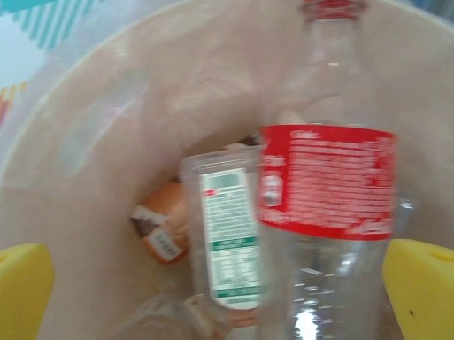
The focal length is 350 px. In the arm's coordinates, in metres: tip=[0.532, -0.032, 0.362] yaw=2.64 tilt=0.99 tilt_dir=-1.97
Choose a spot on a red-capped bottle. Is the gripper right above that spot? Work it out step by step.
Red-capped bottle: pixel (326, 203)
Going straight down, the gripper lands at: (247, 294)
Offset right in the picture ~ 0.038 m
Offset up in the picture ~ 0.028 m
Picture right, in the arm's axes = (cos(yaw), sin(yaw)) = (cos(2.64), sin(2.64)) = (-0.877, 0.481)
Picture up, in the arm's axes = (-sin(yaw), cos(yaw)) = (-0.481, -0.877)
Move = offset right * picture right + offset up * picture up = 0.038 * (-0.877, 0.481) + 0.028 * (-0.481, -0.877) = (-0.047, -0.006) m
Goal = tip + move = (0.532, -0.032) + (-0.047, -0.006) = (0.485, -0.038) m
Distance to move = sqrt((-0.047)**2 + (-0.006)**2) = 0.047 m
Lined up (within 0.02 m)? 0.047 >= 0.02, so no
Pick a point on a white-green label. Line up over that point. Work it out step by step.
White-green label: pixel (231, 242)
Going straight down, the gripper lands at: (247, 294)
Offset right in the picture ~ -0.007 m
Offset up in the picture ~ 0.027 m
Picture right, in the arm's axes = (cos(yaw), sin(yaw)) = (cos(2.64), sin(2.64)) = (-0.877, 0.481)
Picture up, in the arm's axes = (-sin(yaw), cos(yaw)) = (-0.481, -0.877)
Move = offset right * picture right + offset up * picture up = -0.007 * (-0.877, 0.481) + 0.027 * (-0.481, -0.877) = (-0.007, -0.027) m
Goal = tip + move = (0.532, -0.032) + (-0.007, -0.027) = (0.525, -0.059) m
Distance to move = sqrt((-0.007)**2 + (-0.027)**2) = 0.028 m
Lined up already (within 0.02 m)? 0.028 >= 0.02, so no
